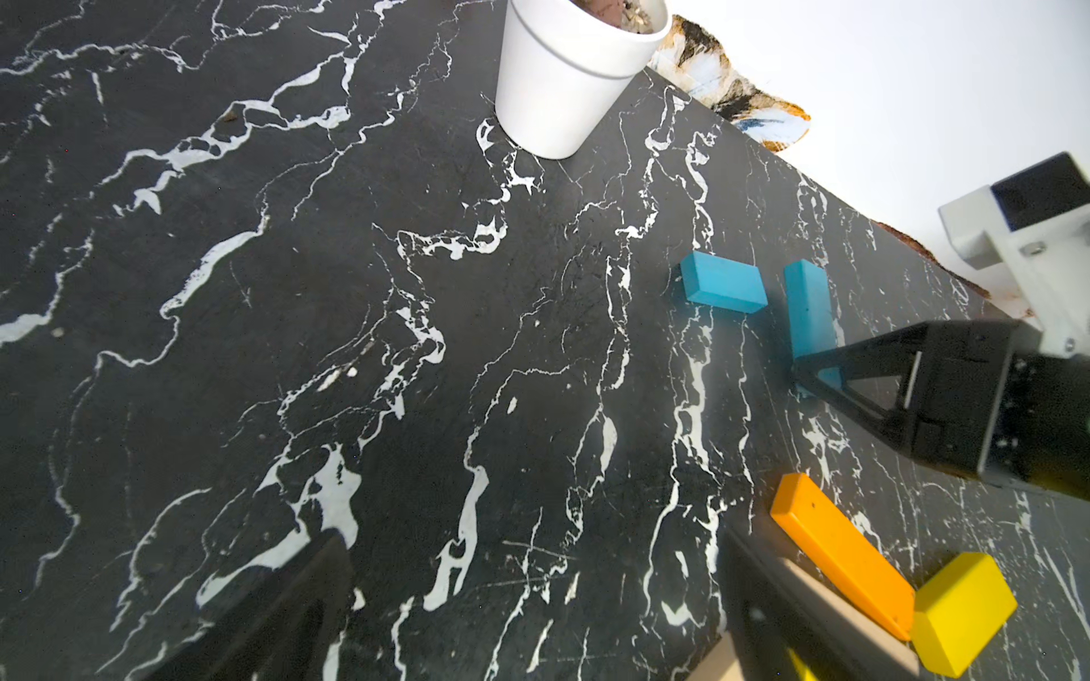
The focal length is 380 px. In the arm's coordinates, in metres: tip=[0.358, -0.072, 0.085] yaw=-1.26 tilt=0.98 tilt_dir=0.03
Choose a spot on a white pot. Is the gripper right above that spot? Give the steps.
White pot: pixel (569, 60)
Spot straight below the gripper: (465, 541)
Offset right in the picture ≈ 0.023 m
Offset up in the picture ≈ 0.208 m
Picture right, in the arm's axes = (cos(yaw), sin(yaw)) = (cos(-1.26), sin(-1.26)) = (0.306, -0.952)
Picture up, in the arm's axes = (-sin(yaw), cos(yaw)) = (0.952, 0.306)
Move = offset right * picture right + offset up * picture up = 0.023 * (0.306, -0.952) + 0.208 * (0.952, 0.306) = (0.205, 0.042) m
Goal = tip + move = (0.358, -0.072) + (0.205, 0.042) = (0.563, -0.030) m
Length of the move = sqrt(0.205^2 + 0.042^2) = 0.209 m
Lined up (within 0.02 m)? 0.209 >= 0.02, so no
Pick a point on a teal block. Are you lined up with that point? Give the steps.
Teal block: pixel (724, 282)
Spot straight below the gripper: (465, 541)
Offset right in the picture ≈ 0.159 m
Offset up in the picture ≈ 0.142 m
Picture right, in the arm's axes = (cos(yaw), sin(yaw)) = (cos(-1.26), sin(-1.26)) = (0.306, -0.952)
Picture up, in the arm's axes = (-sin(yaw), cos(yaw)) = (0.952, 0.306)
Move = offset right * picture right + offset up * picture up = 0.159 * (0.306, -0.952) + 0.142 * (0.952, 0.306) = (0.184, -0.108) m
Goal = tip + move = (0.358, -0.072) + (0.184, -0.108) = (0.542, -0.180) m
Length of the move = sqrt(0.184^2 + (-0.108)^2) = 0.213 m
Lined up (within 0.02 m)? 0.213 >= 0.02, so no
